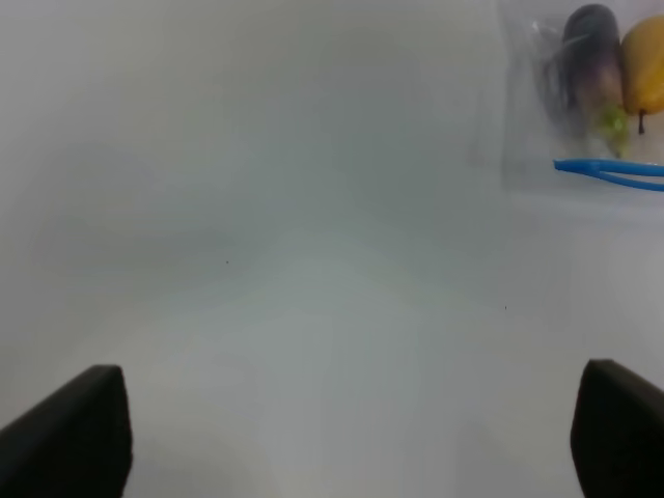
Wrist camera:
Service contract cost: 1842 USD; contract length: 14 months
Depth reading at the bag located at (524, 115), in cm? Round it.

approximately 51 cm

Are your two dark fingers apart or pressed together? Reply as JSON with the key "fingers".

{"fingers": "apart"}

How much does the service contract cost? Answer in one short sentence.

The service contract costs 1842 USD.

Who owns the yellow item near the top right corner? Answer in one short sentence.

I can't tell who owns it from the photo.

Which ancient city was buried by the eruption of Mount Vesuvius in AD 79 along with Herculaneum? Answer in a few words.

Pompeii

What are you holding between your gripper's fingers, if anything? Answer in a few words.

Nothing

